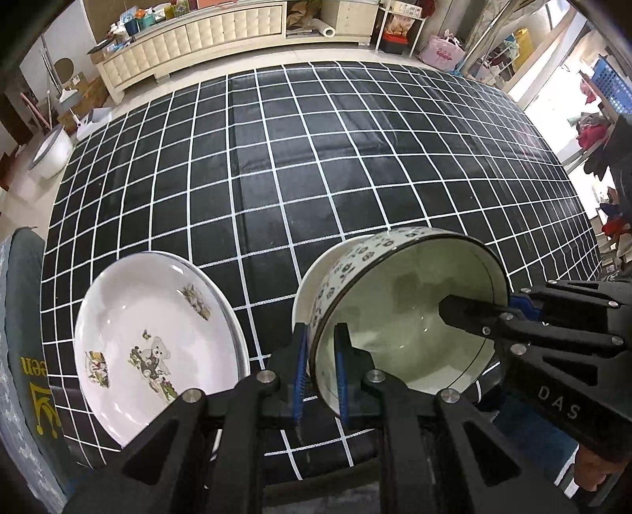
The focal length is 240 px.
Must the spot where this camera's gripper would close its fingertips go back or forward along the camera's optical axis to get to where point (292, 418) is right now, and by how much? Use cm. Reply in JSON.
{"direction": "back", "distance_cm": 6.9}

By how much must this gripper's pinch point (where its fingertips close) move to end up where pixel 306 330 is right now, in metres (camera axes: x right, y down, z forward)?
(-0.005, -0.006, -0.026)

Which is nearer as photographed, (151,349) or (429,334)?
(429,334)

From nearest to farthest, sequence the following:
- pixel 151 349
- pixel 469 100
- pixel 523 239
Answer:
pixel 151 349 < pixel 523 239 < pixel 469 100

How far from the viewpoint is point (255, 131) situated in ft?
0.863

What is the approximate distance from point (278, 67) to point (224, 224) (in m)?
0.322

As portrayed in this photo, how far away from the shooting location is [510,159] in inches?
12.20

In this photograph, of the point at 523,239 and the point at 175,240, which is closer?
the point at 175,240

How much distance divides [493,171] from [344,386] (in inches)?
15.43

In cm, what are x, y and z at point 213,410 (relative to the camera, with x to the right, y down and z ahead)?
(-3.4, 4.6, 6.1)

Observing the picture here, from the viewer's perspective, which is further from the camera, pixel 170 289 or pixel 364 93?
pixel 364 93

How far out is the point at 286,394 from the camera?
7.0 centimetres

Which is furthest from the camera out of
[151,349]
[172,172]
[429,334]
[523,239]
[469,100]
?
[469,100]

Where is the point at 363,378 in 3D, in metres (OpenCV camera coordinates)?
(0.015, 0.038, 0.074)

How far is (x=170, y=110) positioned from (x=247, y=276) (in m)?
0.316

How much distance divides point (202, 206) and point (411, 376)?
0.796 ft

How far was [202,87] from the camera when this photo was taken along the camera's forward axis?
0.954 ft

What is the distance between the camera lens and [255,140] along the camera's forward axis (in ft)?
0.848

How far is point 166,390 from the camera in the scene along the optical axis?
0.153m

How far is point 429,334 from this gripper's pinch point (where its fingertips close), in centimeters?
6.7

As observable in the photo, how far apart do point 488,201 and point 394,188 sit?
151mm

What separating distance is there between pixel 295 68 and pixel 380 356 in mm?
445

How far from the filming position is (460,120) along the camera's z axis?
12.56 inches

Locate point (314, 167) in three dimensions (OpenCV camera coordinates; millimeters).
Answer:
(-5, -108, 252)

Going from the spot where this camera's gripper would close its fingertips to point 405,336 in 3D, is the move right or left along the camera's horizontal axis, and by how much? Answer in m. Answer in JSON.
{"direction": "right", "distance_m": 0.051}

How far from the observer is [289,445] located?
0.170 meters

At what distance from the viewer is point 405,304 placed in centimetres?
13.2
